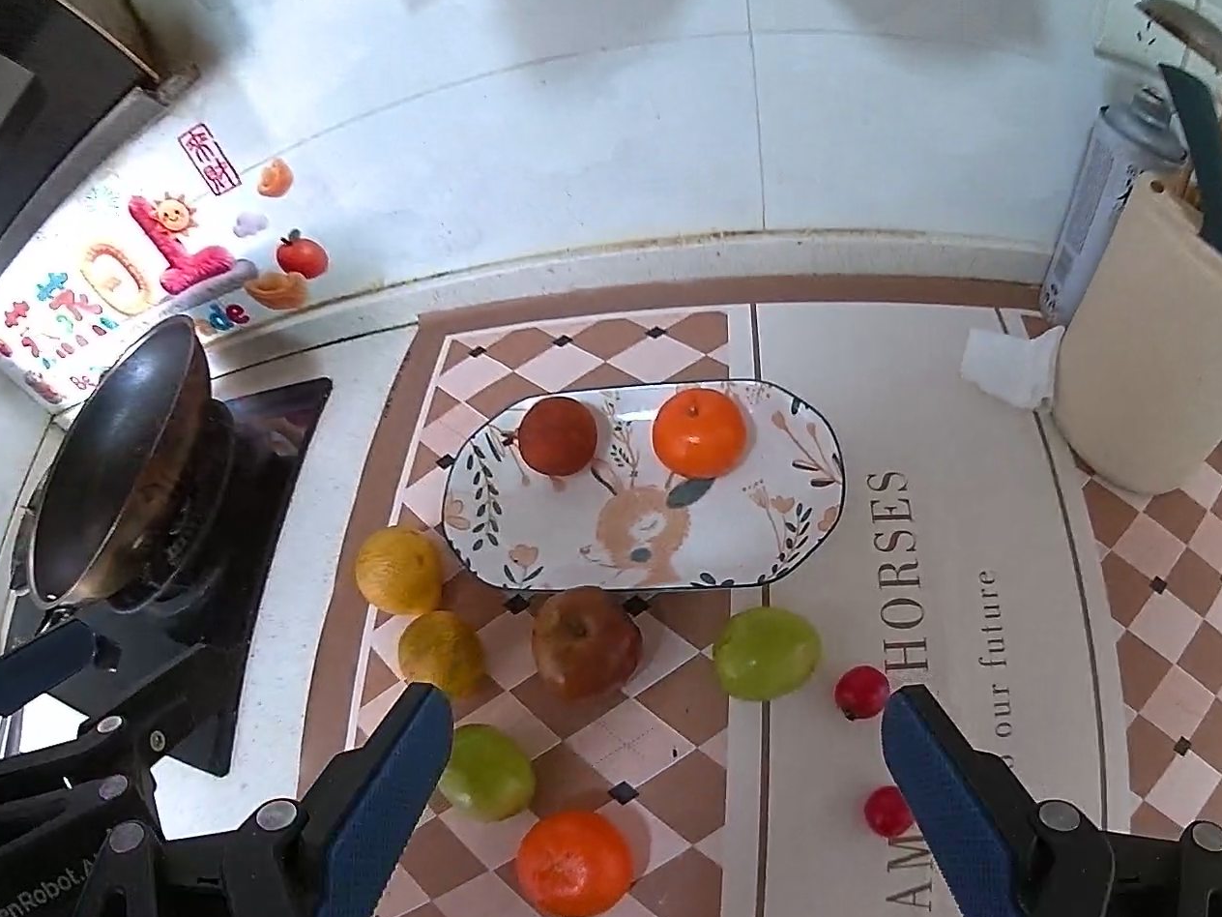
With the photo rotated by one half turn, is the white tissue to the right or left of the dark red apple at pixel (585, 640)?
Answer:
Left.
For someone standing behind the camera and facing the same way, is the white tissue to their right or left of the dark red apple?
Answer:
Right.
